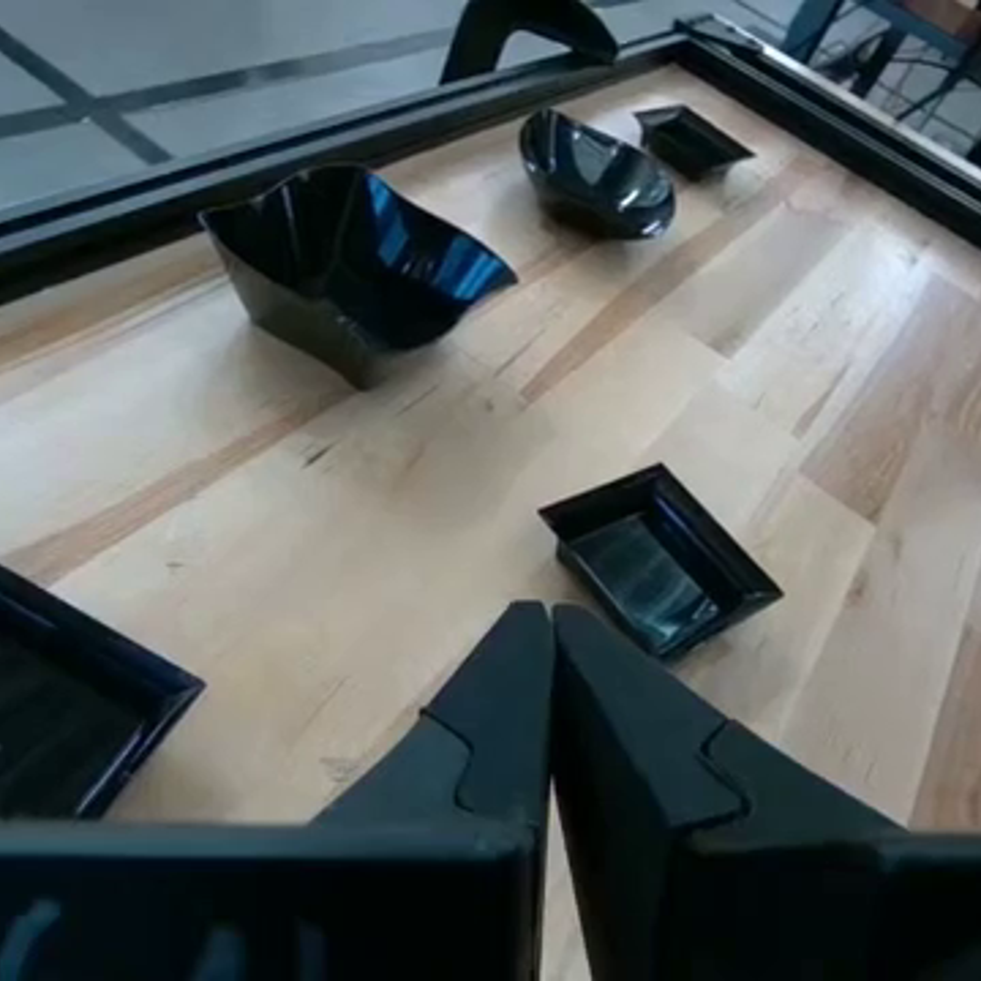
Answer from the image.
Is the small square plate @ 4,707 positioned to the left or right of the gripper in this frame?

Left.

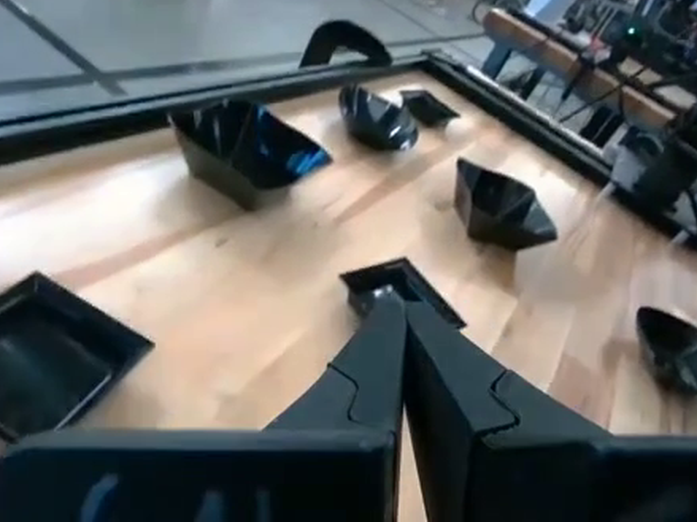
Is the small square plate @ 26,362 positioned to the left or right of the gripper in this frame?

Left.

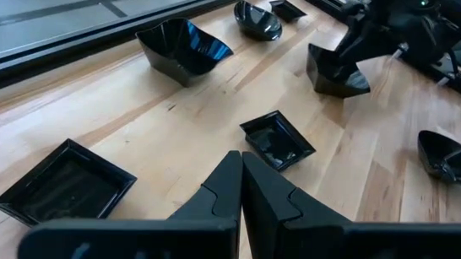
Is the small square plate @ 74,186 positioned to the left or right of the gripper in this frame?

Left.

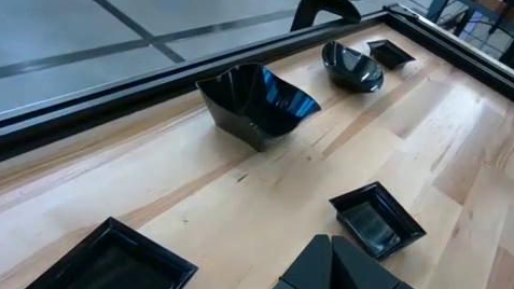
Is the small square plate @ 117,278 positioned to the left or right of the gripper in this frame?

Left.

